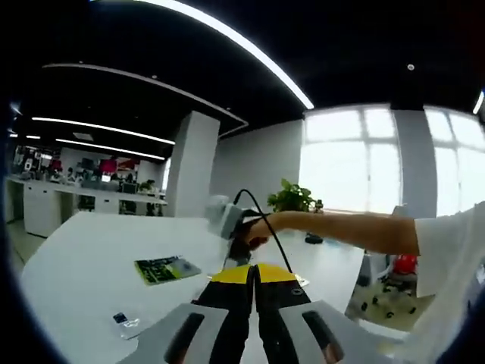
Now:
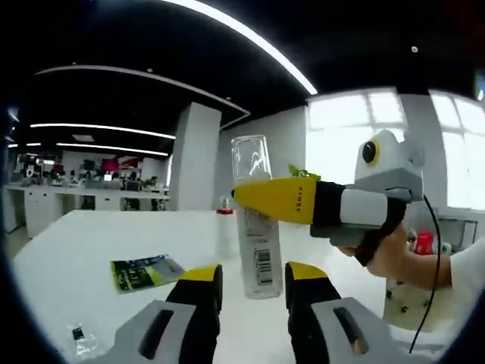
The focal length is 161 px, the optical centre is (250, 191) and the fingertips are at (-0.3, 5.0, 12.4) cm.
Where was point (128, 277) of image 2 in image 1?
[152, 272]
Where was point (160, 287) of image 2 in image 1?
[180, 279]
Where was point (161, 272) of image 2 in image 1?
[179, 269]
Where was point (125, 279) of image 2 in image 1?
[150, 274]
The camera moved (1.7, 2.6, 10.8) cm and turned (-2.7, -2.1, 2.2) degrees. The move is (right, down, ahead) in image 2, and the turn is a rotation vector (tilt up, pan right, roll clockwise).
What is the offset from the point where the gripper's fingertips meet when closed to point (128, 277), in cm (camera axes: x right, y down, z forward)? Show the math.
Same point in image 1: (152, 272)
Lens distortion: too large to triangulate
Estimated depth ≈ 20.5 cm
Right of the camera ≈ -23.0 cm
Down from the camera ≈ 16.2 cm
From the fingertips = (right, down, depth) - fingertips = (-23.0, 16.2, 20.5) - (-0.3, 5.0, 12.4) = (-22.7, 11.2, 8.1) cm
Between the fingers? no
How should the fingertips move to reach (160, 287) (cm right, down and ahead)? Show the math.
Same point in image 1: (180, 279)
Lens distortion: too large to triangulate
Estimated depth ≈ 21.5 cm
Right of the camera ≈ -16.0 cm
Down from the camera ≈ 17.0 cm
From the fingertips = (right, down, depth) - fingertips = (-16.0, 17.0, 21.5) - (-0.3, 5.0, 12.4) = (-15.7, 12.0, 9.1) cm
Between the fingers? no
